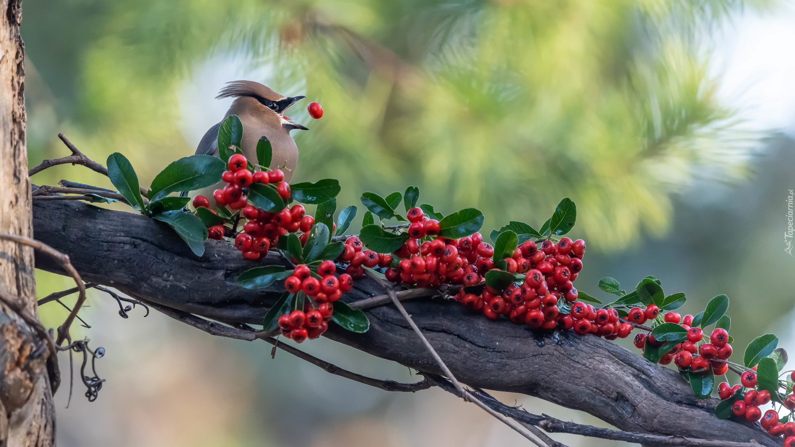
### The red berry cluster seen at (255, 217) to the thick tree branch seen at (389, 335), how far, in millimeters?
94 mm

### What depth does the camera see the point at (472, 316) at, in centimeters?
44.6 cm

